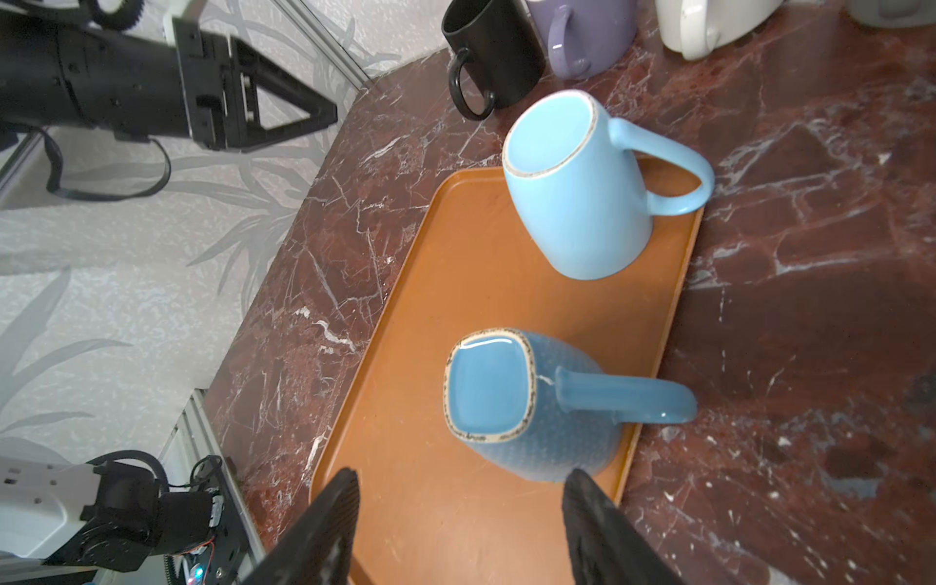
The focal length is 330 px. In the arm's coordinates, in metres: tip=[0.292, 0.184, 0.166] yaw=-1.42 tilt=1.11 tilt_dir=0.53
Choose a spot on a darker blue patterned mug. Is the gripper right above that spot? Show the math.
Darker blue patterned mug: at (527, 405)
Spot straight below the gripper: (601, 488)
Offset right in the image ≈ 0.003 m
Offset up in the image ≈ 0.029 m
Image right, in the arm's axes = (cos(yaw), sin(yaw)) = (cos(-1.42), sin(-1.42)) = (0.150, -0.989)
Image up, in the arm's axes = (-sin(yaw), cos(yaw)) = (0.989, 0.150)
Move = offset right × image right + offset up × image up = 0.003 × (0.150, -0.989) + 0.029 × (0.989, 0.150) = (0.029, 0.001) m
Goal = tip + move = (0.292, 0.184) + (0.029, 0.001) = (0.321, 0.185) m
Length of the move = √(0.029² + 0.001²) = 0.029 m
Lined up (within 0.02 m)? 0.029 ≥ 0.02, so no
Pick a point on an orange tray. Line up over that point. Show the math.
Orange tray: at (430, 303)
Spot straight below the gripper: (601, 488)
Offset right in the image ≈ -0.138 m
Offset up in the image ≈ 0.163 m
Image right, in the arm's axes = (cos(yaw), sin(yaw)) = (cos(-1.42), sin(-1.42)) = (0.150, -0.989)
Image up, in the arm's axes = (-sin(yaw), cos(yaw)) = (0.989, 0.150)
Move = offset right × image right + offset up × image up = -0.138 × (0.150, -0.989) + 0.163 × (0.989, 0.150) = (0.141, 0.161) m
Goal = tip + move = (0.292, 0.184) + (0.141, 0.161) = (0.433, 0.345) m
Length of the move = √(0.141² + 0.161²) = 0.214 m
Lined up already (within 0.02 m)? 0.214 ≥ 0.02, so no
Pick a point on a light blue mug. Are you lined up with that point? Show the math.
Light blue mug: at (576, 203)
Spot straight below the gripper: (601, 488)
Offset right in the image ≈ 0.039 m, ignoring height (the point only appears left of the landing spot because of the viewpoint)
Offset up in the image ≈ 0.134 m
Image right, in the arm's axes = (cos(yaw), sin(yaw)) = (cos(-1.42), sin(-1.42)) = (0.150, -0.989)
Image up, in the arm's axes = (-sin(yaw), cos(yaw)) = (0.989, 0.150)
Move = offset right × image right + offset up × image up = 0.039 × (0.150, -0.989) + 0.134 × (0.989, 0.150) = (0.138, -0.018) m
Goal = tip + move = (0.292, 0.184) + (0.138, -0.018) = (0.430, 0.166) m
Length of the move = √(0.138² + (-0.018)²) = 0.139 m
Lined up (within 0.02 m)? 0.139 ≥ 0.02, so no
